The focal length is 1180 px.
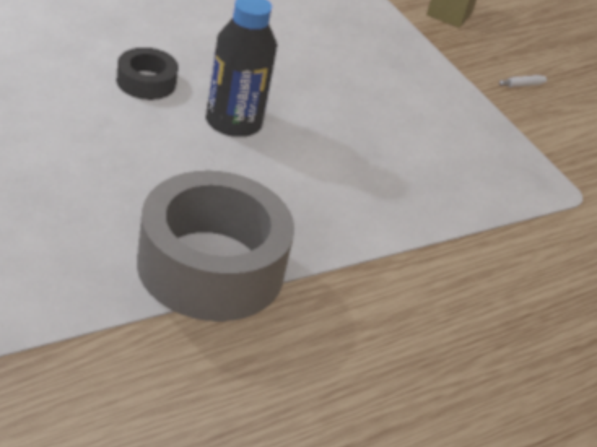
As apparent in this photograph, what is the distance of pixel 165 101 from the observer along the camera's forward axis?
3.317 ft

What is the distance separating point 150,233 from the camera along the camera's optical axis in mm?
812

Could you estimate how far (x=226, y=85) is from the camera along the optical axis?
0.96 metres

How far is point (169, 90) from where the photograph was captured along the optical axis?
1.01m

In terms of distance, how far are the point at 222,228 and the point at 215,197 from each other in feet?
0.10

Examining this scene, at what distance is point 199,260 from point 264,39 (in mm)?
225

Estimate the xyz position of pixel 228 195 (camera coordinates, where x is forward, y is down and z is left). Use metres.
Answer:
(0.869, -0.020, 0.052)

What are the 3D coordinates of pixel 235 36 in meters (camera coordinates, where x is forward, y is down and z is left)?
(0.937, -0.148, 0.051)

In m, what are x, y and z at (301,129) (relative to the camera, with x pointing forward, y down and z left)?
(1.014, -0.081, -0.002)

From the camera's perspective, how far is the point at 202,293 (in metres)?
0.81

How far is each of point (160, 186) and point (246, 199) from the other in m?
0.06

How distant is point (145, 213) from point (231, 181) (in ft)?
0.25

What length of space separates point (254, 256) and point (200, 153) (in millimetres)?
180

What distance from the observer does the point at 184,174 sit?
2.840 ft

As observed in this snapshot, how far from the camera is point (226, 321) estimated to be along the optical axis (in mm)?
828

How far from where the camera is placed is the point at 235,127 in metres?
0.98

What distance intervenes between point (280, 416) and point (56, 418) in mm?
147

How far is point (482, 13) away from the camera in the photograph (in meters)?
1.22
